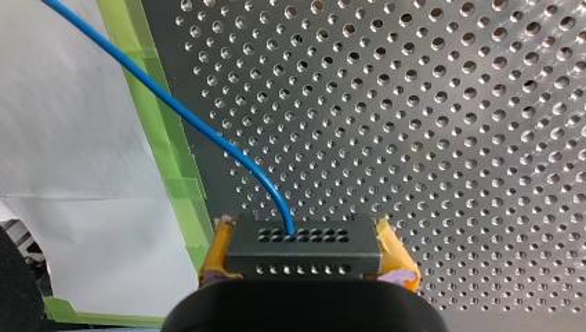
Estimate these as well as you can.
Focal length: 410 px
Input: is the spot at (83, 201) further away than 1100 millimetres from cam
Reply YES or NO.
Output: NO
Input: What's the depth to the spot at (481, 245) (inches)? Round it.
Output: approx. 15 inches
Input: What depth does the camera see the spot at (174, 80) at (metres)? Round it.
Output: approx. 0.36 metres
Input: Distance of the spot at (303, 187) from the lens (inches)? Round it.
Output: approx. 15 inches
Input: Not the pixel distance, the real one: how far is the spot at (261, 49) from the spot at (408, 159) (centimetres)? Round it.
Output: approx. 15 centimetres
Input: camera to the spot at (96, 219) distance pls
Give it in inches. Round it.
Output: approx. 20 inches
